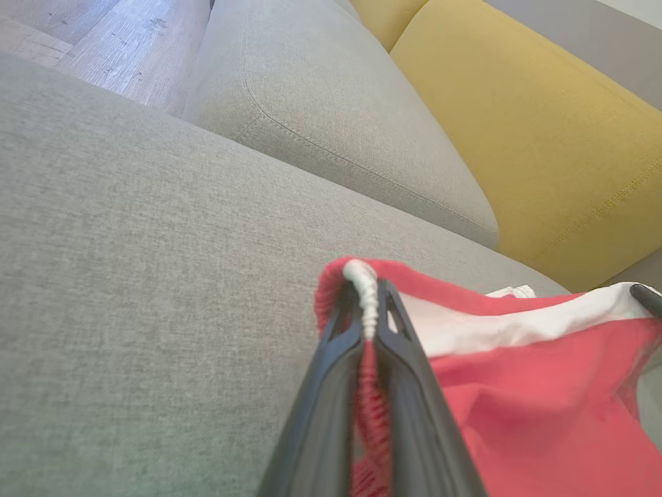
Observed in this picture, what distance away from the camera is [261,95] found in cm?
42.3

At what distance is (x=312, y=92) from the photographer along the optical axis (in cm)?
46.4

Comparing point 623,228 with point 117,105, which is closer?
point 117,105

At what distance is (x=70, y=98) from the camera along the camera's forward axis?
0.639 ft

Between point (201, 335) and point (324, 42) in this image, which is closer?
point (201, 335)

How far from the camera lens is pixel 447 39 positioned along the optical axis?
1086mm

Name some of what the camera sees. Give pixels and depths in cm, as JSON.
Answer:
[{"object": "grey back cushion", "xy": [339, 123], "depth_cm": 45.9}, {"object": "yellow cushion", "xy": [545, 139], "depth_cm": 67.6}]

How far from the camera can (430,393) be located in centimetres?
6.2

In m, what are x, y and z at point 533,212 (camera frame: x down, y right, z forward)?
(-0.074, 0.416, 0.655)

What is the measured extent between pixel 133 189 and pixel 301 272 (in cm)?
8.6

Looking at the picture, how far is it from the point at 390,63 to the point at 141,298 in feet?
3.657

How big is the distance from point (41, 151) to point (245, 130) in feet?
0.908

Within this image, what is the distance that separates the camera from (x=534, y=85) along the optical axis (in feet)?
2.445

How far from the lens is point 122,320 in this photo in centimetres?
11.9

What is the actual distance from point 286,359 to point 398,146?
45.2 cm

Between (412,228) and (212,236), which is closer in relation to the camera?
(212,236)

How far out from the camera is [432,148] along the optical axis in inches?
24.11

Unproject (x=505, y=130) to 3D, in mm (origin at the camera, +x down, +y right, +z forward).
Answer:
(-281, 415, 770)
